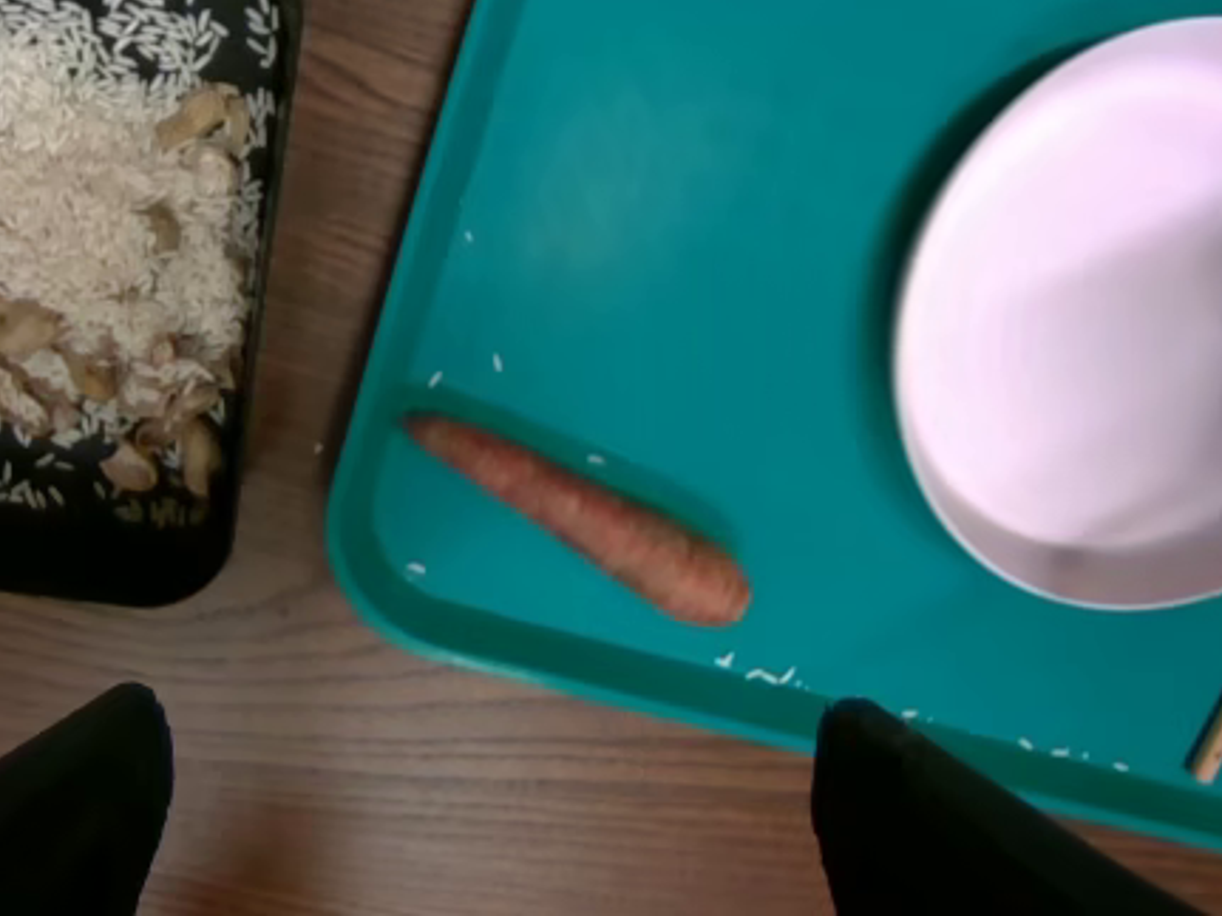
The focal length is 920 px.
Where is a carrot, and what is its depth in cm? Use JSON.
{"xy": [647, 551], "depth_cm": 28.5}
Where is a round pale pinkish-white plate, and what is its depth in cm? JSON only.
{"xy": [1152, 307], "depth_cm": 30.9}
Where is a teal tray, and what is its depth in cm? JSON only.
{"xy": [749, 55], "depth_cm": 27.7}
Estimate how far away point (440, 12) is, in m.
0.27
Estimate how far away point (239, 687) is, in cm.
30.8
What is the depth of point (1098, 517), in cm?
32.5
